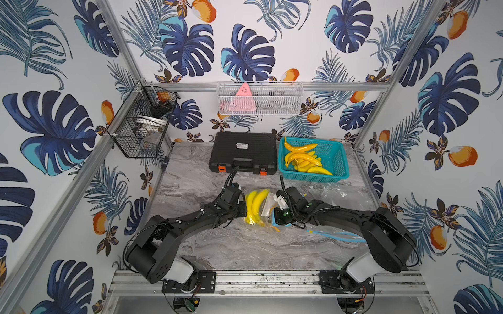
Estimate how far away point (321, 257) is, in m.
0.824
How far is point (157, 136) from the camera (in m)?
0.837
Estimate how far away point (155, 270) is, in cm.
42.6
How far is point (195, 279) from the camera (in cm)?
67.0
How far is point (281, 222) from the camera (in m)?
0.785
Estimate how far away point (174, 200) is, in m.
0.989
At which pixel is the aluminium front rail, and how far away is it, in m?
(284, 285), 0.761 m
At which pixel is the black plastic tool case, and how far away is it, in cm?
(241, 152), 110.3 cm
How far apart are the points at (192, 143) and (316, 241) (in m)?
0.932
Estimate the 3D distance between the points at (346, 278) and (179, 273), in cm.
54.7
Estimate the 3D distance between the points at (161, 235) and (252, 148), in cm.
71.8
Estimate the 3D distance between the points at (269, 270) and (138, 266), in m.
0.520
